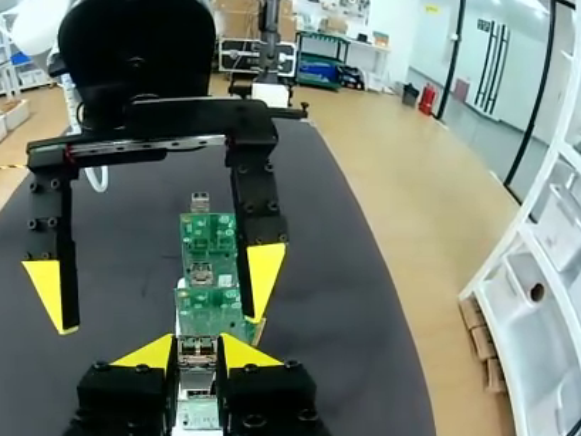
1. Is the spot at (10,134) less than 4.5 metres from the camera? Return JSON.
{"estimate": true}
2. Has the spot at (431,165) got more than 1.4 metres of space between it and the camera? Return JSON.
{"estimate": true}
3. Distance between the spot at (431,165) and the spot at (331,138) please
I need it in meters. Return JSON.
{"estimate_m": 0.97}
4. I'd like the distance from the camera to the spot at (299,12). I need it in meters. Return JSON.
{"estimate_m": 3.32}
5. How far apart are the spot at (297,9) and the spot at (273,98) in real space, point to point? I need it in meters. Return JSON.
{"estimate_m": 1.95}
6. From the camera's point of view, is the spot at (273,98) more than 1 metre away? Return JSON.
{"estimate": true}
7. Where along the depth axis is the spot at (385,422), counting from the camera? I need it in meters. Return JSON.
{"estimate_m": 0.26}
